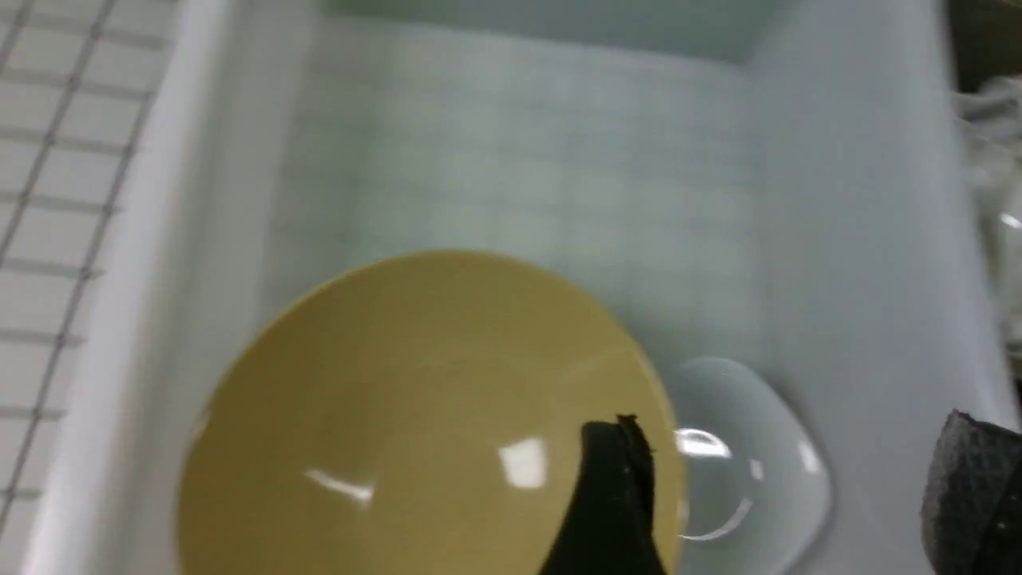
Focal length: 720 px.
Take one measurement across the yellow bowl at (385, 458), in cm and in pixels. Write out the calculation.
Actual span ≈ 21.0 cm
Edges: (207, 412), (671, 412)
Apparent span = 671 - 207 = 464 px
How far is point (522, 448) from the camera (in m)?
0.390
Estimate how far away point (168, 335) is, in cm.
29.7
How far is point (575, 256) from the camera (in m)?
0.482
